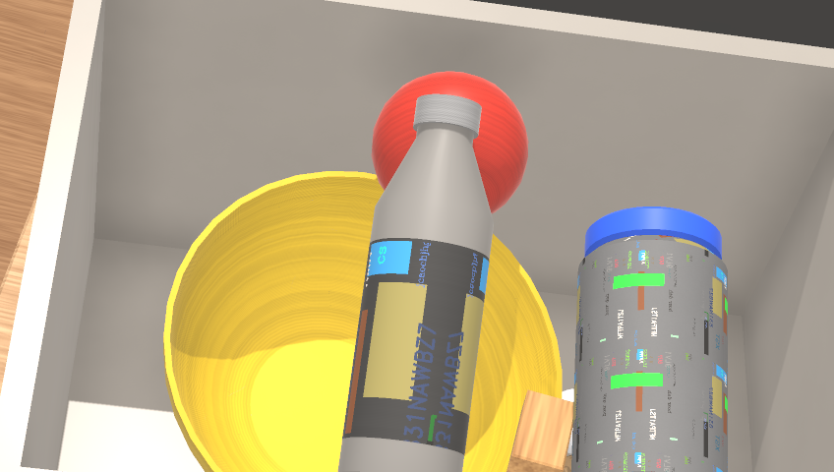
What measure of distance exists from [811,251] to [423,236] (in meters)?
0.27

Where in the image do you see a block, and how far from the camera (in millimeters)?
(542,435), 969 millimeters

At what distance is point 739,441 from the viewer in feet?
3.78

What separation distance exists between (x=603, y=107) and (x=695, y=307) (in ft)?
0.48

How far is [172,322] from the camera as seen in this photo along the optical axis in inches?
38.34

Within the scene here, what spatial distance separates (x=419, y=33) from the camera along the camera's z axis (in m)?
1.02

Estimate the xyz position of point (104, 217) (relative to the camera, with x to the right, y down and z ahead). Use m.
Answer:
(-0.173, -0.010, 1.152)

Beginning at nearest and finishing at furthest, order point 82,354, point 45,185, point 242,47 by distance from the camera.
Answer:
point 45,185 < point 242,47 < point 82,354

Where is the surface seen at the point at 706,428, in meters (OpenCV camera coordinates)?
(0.131, 0.087, 0.938)

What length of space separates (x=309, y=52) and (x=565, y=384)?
0.828 feet

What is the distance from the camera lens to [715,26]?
1.72 meters

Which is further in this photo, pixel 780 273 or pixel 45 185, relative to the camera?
pixel 780 273

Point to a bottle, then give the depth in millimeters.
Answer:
(422, 302), 904 millimeters

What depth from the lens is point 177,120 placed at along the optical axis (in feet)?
3.55

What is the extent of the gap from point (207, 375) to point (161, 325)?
5.14 inches

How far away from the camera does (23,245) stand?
3.811 ft

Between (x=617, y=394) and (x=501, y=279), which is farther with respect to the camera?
(x=501, y=279)

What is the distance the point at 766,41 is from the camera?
1035 mm

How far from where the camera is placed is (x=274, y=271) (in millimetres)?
1045
